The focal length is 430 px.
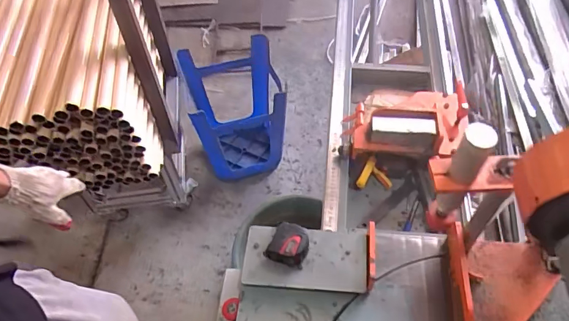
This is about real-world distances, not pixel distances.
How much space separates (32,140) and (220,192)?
0.803 metres

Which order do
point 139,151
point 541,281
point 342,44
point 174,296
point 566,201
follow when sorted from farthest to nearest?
point 174,296 → point 342,44 → point 139,151 → point 541,281 → point 566,201

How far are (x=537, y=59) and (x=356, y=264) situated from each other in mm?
1575

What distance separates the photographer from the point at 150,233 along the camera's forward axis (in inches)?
61.22

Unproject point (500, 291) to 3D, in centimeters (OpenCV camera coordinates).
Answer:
(34.8, 21.1, 68.3)

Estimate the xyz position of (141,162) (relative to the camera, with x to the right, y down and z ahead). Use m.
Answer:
(-0.356, 0.006, 1.090)

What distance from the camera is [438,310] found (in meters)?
0.691

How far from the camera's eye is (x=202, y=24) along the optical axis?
208.9 centimetres

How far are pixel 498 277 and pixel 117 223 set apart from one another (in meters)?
1.282

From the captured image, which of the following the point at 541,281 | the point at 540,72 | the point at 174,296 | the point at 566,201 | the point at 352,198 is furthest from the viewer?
the point at 540,72

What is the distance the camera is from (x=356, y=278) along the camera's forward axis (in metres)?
0.691

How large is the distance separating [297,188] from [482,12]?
1337mm

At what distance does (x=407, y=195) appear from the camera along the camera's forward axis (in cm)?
93.7

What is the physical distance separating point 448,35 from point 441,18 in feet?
0.315

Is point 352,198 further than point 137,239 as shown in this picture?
No

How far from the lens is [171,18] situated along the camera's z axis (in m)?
2.187

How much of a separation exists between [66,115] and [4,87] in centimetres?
43.2

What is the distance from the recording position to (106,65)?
1.029 m

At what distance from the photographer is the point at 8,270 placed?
1.953ft

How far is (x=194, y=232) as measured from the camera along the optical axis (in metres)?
1.551

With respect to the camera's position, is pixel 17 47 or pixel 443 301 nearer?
pixel 443 301

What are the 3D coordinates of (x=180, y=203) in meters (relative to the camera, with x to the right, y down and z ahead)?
(-0.375, 0.156, 1.572)

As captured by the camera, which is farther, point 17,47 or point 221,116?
point 221,116
